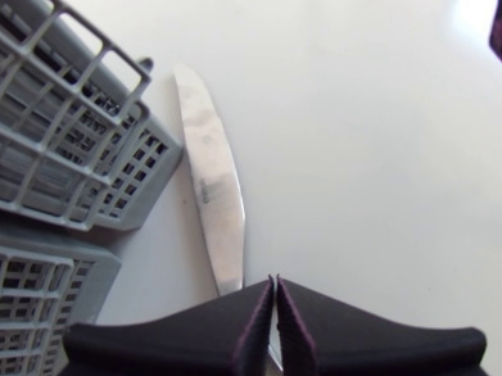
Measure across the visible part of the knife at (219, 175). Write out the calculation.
True size ≈ 2.1 cm
Edges: (193, 182), (237, 172)
Size in pixels = √((237 − 193)² + (182 − 172)²) = 45 px
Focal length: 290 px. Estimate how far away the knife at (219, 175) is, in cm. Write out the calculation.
Depth = focal length × true size / size in pixels = 290 × 2.1 / 45 = 13.5 cm
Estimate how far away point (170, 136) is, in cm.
11.9
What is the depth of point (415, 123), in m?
0.119
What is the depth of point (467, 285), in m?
0.103
